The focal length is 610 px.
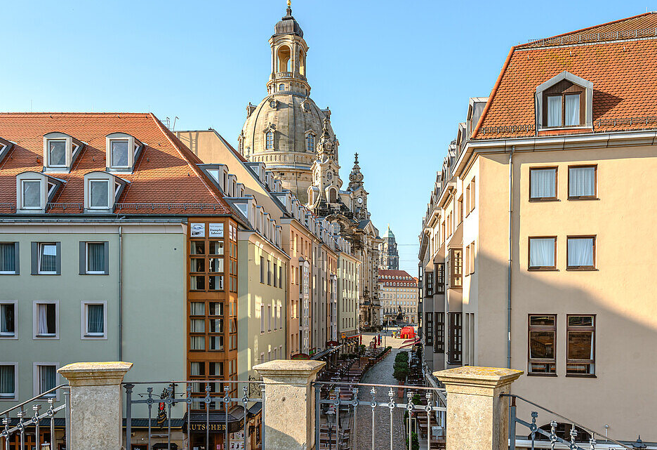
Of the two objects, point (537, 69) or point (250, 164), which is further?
point (250, 164)

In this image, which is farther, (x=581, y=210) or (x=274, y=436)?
(x=581, y=210)

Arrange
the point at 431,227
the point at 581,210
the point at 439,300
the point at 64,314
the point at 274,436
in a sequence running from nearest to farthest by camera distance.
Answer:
the point at 274,436 → the point at 581,210 → the point at 64,314 → the point at 439,300 → the point at 431,227

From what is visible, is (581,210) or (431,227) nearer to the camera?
(581,210)

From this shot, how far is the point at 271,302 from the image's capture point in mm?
34803

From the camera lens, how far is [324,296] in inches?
2483

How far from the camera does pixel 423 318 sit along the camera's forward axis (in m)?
41.5

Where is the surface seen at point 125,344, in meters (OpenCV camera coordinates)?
(-8.07, 4.74, 24.02)

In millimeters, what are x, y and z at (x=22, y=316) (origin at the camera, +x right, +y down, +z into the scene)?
(-12222, 3678, 24170)

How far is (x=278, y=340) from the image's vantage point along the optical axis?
37.0 meters

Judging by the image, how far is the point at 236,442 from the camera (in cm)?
2339

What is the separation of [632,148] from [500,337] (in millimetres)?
7417

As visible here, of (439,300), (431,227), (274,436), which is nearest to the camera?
(274,436)

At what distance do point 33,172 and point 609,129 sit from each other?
21570 mm

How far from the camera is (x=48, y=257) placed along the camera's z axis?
80.0ft

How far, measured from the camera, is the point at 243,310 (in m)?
27.2

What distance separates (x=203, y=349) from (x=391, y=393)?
18101 millimetres

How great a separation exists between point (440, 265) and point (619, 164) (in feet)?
45.0

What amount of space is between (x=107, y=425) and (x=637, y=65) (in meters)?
20.4

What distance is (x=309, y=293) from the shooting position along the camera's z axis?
165 feet

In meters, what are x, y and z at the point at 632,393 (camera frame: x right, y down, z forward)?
(9.57, 5.30, 19.07)

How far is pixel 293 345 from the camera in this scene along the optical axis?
43347mm

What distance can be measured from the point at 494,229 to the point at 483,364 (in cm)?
454
